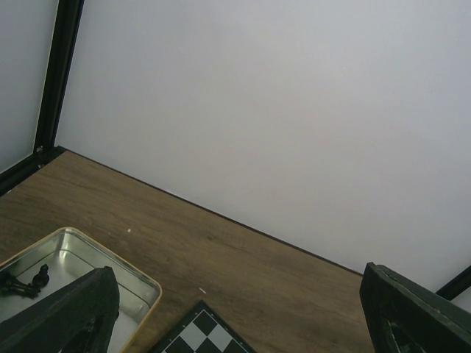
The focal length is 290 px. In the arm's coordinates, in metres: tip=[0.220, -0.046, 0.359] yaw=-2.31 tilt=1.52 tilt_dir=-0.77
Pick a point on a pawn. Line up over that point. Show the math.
Pawn: at (41, 279)
Where the gripper would land: below the picture
Error right in the picture ~ -0.138 m
Error up in the picture ~ 0.215 m
Picture right, in the arm's axes = (cos(yaw), sin(yaw)) = (cos(-2.31), sin(-2.31)) = (-0.674, -0.739)
Picture up, in the arm's axes = (-sin(yaw), cos(yaw)) = (0.739, -0.674)
Move = error right * picture right + error up * picture up = -0.138 * (-0.674, -0.739) + 0.215 * (0.739, -0.674) = (0.252, -0.043) m
Goal = tip + move = (0.220, -0.046) + (0.252, -0.043) = (0.472, -0.089) m
Length of the move = sqrt(0.252**2 + (-0.043)**2) = 0.256 m
Lined up already (within 0.02 m)? 0.256 >= 0.02, so no
